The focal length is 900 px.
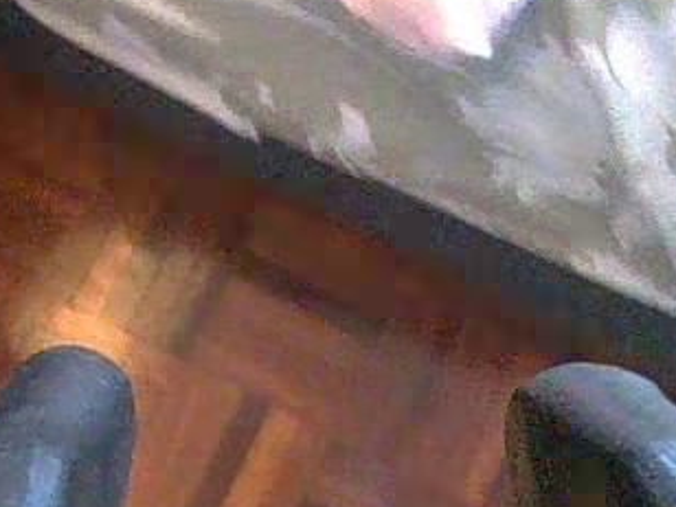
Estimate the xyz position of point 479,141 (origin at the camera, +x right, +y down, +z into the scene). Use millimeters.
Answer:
(63, -50, 422)

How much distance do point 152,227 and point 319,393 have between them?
0.611 feet

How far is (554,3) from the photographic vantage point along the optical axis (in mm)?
324

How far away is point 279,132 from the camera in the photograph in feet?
1.68

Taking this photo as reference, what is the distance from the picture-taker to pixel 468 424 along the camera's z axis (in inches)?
26.58

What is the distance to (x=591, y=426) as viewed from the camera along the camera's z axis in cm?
8.4

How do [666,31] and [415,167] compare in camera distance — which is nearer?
[666,31]

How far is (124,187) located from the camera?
70.3 centimetres

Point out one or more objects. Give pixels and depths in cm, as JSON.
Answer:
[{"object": "parquet floor", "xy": [209, 409], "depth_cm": 67.0}]

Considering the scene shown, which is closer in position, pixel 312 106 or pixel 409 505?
pixel 312 106

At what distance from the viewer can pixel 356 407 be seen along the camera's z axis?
67.5cm

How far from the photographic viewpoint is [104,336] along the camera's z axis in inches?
26.75

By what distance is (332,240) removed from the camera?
69.8cm

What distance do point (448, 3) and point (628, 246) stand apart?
202 mm

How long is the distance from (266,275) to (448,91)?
0.32 m

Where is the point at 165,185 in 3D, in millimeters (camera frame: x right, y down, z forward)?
(-139, -53, 704)

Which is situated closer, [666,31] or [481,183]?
[666,31]
